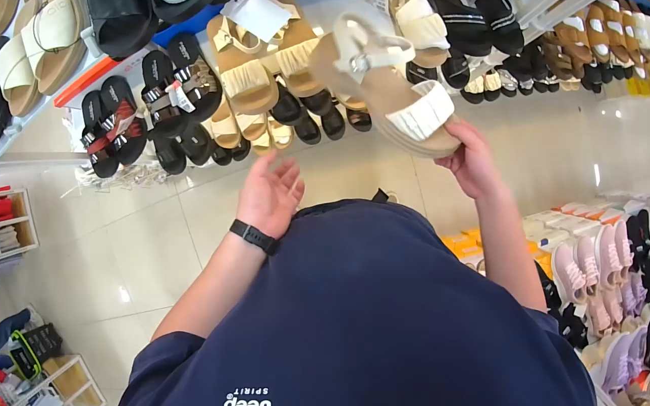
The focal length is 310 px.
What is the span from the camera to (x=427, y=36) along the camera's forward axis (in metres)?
0.52

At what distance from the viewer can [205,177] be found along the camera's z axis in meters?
1.64

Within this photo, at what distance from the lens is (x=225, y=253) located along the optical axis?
15.15 inches

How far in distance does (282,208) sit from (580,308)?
126.9 centimetres

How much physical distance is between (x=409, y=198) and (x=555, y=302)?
900 mm

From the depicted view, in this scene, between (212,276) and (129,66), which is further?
(129,66)

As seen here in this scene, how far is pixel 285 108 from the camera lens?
91.9 centimetres

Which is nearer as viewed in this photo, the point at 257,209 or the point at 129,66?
the point at 257,209

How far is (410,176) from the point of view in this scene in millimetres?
1569

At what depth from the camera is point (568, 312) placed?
937 mm

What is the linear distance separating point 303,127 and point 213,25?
90.4 centimetres

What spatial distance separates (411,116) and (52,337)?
355.2 cm

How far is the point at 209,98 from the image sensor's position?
582 mm

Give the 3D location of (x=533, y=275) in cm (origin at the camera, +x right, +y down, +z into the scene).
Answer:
(30.1, 8.9, 36.2)

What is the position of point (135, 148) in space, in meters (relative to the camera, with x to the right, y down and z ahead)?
(-0.425, -0.139, 0.606)

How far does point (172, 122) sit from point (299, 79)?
0.920 ft

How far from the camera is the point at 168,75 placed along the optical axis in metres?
0.59

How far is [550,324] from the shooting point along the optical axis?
1.108 feet

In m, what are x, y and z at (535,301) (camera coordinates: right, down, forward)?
(0.304, 0.124, 0.351)

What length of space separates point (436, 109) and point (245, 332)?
350 millimetres
